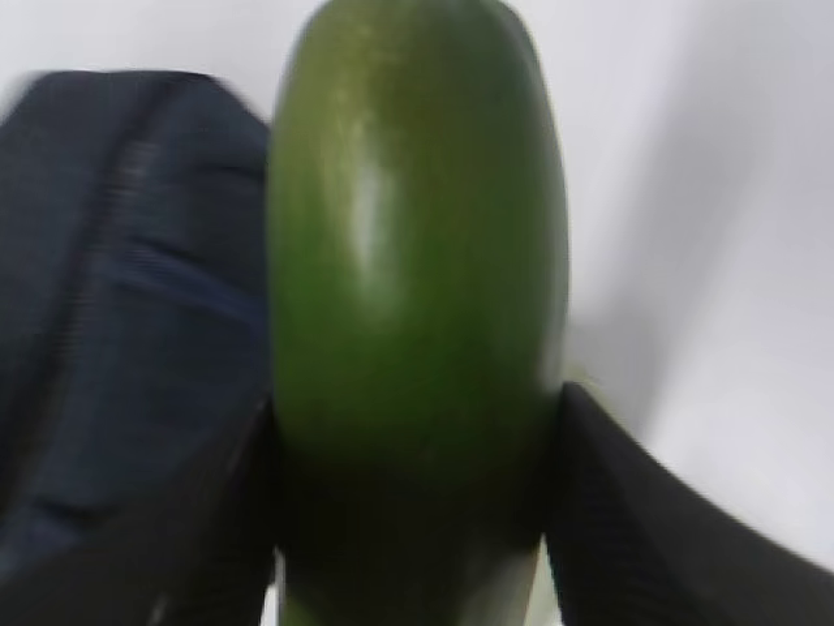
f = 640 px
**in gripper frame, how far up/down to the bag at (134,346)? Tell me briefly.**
It's 6.8 centimeters down in the gripper's frame.

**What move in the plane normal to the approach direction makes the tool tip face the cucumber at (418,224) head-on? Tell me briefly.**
I'd say 0.0 centimeters right and 4.8 centimeters up.

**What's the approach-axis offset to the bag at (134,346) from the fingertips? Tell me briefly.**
It's 15.4 centimeters.

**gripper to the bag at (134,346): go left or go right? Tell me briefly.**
Easy: left.

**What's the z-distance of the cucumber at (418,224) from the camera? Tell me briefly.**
Its depth is about 7.9 centimeters.

